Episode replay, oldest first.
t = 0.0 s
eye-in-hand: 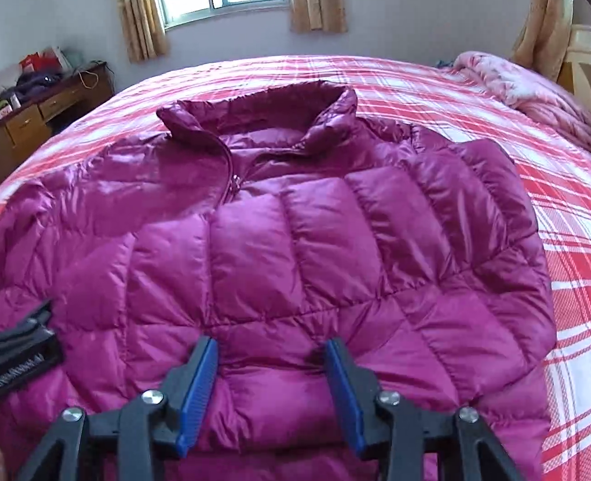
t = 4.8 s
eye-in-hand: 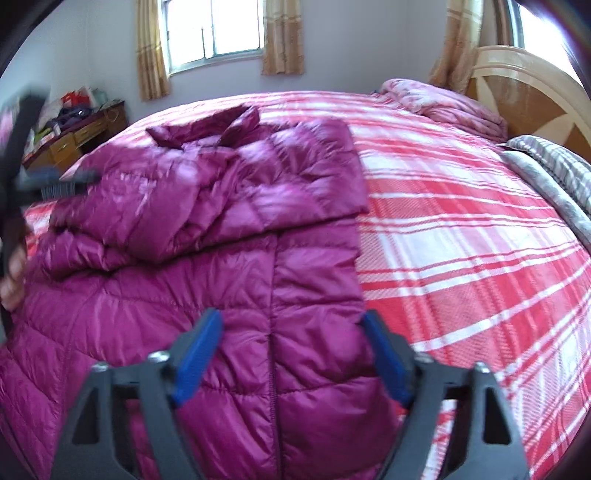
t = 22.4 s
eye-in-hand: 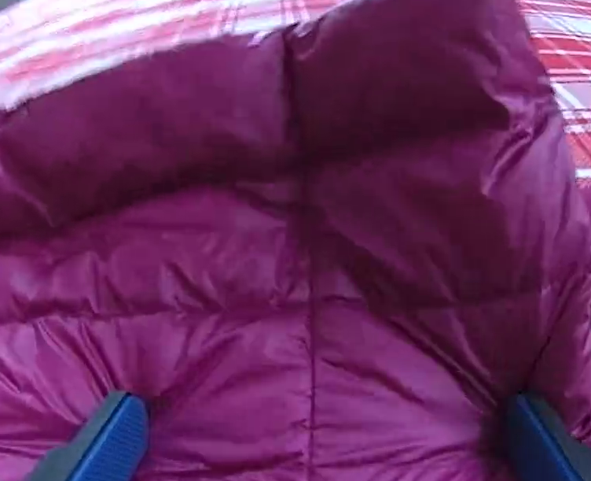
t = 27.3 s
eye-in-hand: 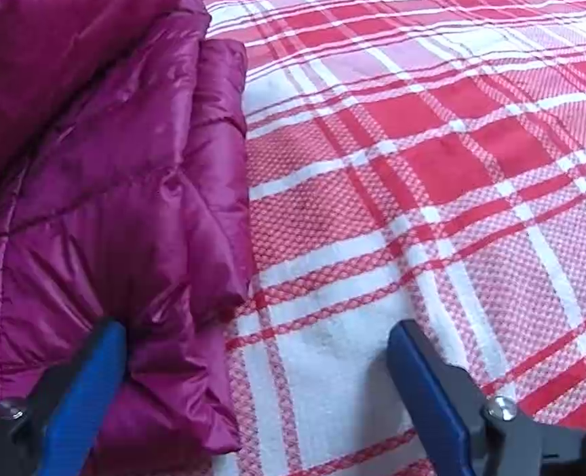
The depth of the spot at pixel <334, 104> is 21cm.
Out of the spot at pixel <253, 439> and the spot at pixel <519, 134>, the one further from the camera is the spot at pixel <519, 134>.
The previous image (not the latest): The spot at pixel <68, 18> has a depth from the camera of 65cm.
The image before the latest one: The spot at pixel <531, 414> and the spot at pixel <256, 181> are 10cm apart.
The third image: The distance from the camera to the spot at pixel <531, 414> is 9cm.
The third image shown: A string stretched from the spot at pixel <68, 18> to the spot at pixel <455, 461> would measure 79cm.
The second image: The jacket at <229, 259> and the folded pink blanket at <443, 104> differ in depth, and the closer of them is the jacket.
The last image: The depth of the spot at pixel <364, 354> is 13cm.
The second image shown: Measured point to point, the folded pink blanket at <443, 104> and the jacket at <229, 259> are 91cm apart.
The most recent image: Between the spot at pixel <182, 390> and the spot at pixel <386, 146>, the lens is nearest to the spot at pixel <182, 390>.
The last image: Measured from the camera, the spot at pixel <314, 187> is 17cm away.
